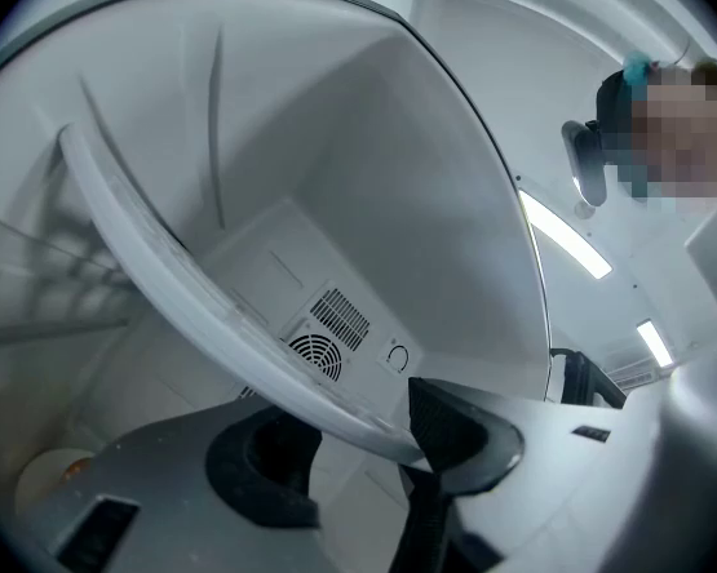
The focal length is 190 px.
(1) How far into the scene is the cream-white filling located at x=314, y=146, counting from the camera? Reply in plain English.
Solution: There isn't a cream-white filling in this view.
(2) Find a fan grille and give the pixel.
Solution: x=321, y=347
